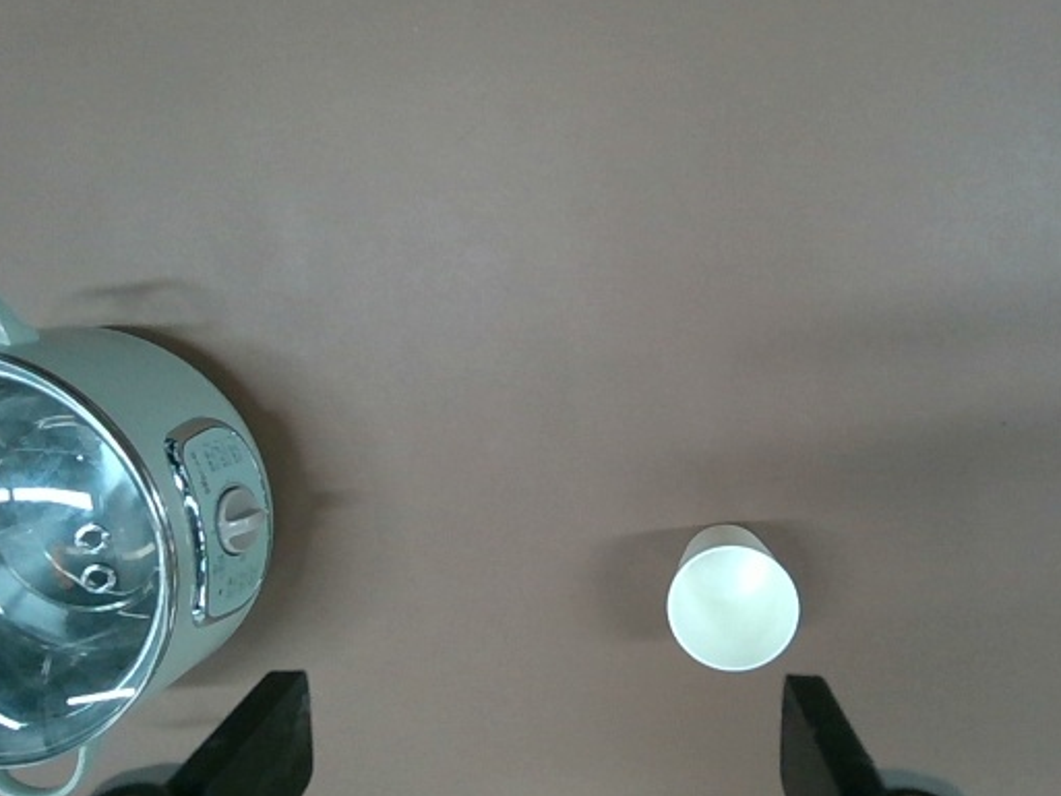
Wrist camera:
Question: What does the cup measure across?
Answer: 0.076 m

